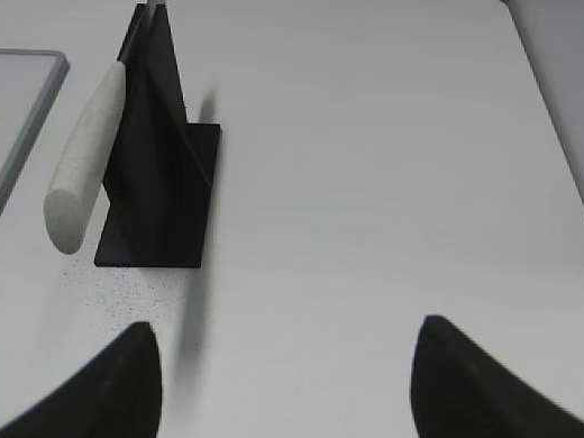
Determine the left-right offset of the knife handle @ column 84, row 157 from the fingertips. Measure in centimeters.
About 9.7 cm left.
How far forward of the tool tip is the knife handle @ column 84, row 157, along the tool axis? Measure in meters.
0.167 m along the approach axis.
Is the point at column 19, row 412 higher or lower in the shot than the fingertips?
The point at column 19, row 412 is lower in the shot.
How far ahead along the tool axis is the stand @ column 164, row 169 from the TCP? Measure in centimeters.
Estimated 29.7 cm.
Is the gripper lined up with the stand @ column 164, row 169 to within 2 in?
No.
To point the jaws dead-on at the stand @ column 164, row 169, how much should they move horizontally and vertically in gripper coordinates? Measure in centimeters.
Shift 8.7 cm left and 4.1 cm down.
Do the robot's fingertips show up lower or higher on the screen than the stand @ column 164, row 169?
In the picture, the robot's fingertips appear lower than the stand @ column 164, row 169.
